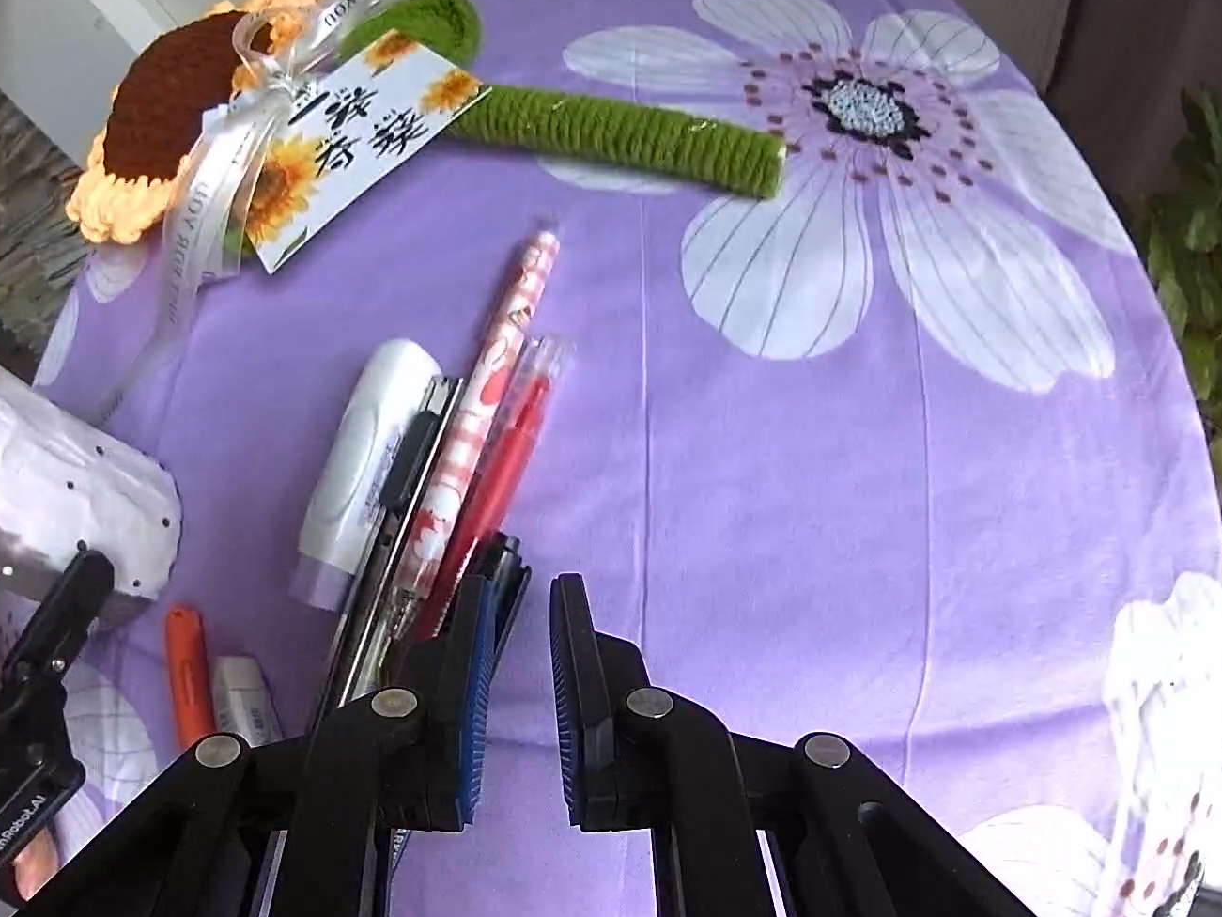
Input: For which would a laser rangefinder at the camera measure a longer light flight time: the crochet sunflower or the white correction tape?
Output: the crochet sunflower
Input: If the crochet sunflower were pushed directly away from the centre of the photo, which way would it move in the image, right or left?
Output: left
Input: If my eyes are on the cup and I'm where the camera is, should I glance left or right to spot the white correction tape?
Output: right
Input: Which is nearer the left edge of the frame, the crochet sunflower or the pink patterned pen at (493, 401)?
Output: the crochet sunflower
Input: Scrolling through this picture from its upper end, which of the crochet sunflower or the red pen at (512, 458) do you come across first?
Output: the crochet sunflower
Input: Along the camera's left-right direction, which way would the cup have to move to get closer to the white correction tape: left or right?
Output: right
